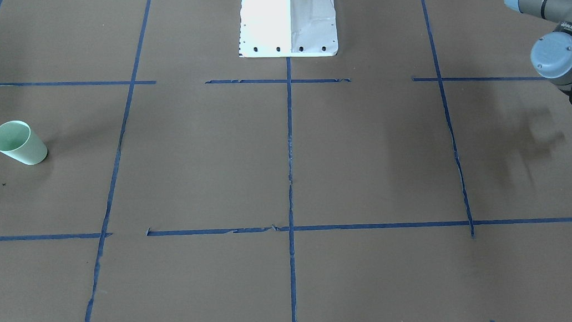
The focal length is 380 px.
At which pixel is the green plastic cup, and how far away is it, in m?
(16, 139), 0.848 m
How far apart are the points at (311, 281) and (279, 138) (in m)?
0.345
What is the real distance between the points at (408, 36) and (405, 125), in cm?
29.3
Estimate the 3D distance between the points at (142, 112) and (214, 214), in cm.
32.6
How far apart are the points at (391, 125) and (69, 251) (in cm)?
76.9
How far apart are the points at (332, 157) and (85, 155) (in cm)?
56.6
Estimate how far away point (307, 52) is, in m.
1.022
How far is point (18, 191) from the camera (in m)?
0.841
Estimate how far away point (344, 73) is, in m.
1.016
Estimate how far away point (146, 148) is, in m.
0.894
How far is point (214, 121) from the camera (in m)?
0.933
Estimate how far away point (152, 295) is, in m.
0.764
